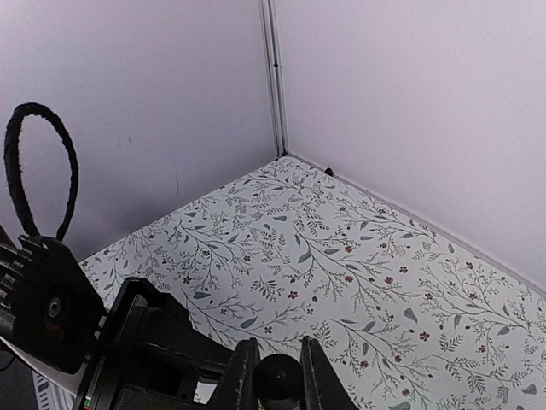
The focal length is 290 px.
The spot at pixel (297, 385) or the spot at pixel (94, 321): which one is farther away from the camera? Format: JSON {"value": "spot at pixel (94, 321)"}
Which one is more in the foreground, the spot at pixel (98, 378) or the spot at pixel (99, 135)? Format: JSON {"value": "spot at pixel (98, 378)"}
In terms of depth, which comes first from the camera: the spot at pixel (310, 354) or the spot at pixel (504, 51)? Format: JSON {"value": "spot at pixel (310, 354)"}
